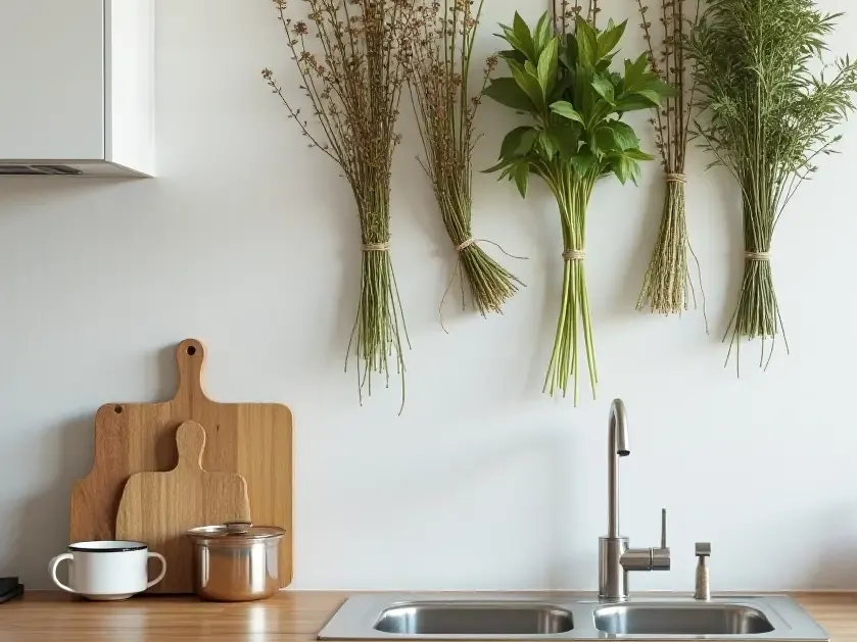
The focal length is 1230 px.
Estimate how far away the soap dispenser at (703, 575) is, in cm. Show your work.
Edge pixels: (703, 542), (701, 600)
Real size ≈ 11.4 cm
Size in the image = √((703 − 701)² + (600 − 542)²) = 58 px
Distance from the camera = focal length × real size / size in the image = 1230 × 11.4 / 58 = 241.8 cm
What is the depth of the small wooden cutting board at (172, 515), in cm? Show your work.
Edge pixels: (248, 492), (153, 590)
Real size ≈ 27.6 cm
Size in the image = √((248 − 153)² + (590 − 492)²) = 136 px
Distance from the camera = focal length × real size / size in the image = 1230 × 27.6 / 136 = 249.6 cm
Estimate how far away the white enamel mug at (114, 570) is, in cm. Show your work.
Edge pixels: (48, 570), (166, 570)
Real size ≈ 22.7 cm
Size in the image = 166 − 48 = 118 px
Distance from the camera = focal length × real size / size in the image = 1230 × 22.7 / 118 = 236.6 cm
